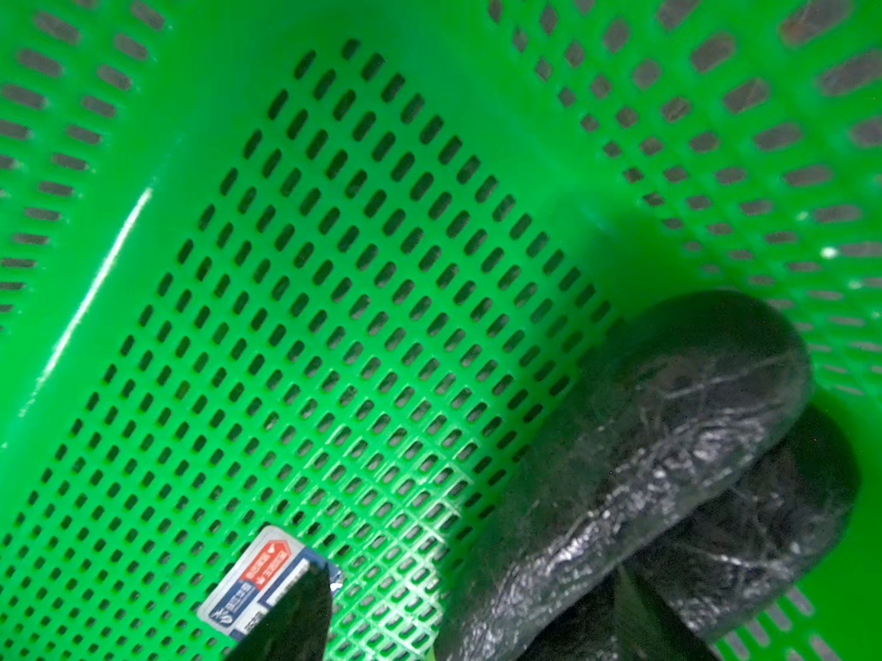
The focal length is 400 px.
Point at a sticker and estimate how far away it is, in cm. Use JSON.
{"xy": [276, 560], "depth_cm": 14.4}
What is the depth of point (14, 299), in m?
0.10
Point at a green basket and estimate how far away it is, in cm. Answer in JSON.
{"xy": [292, 237], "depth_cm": 11.0}
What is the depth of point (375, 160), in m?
0.10
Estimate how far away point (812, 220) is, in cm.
6.7
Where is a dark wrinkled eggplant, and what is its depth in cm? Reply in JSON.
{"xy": [691, 393], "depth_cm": 8.6}
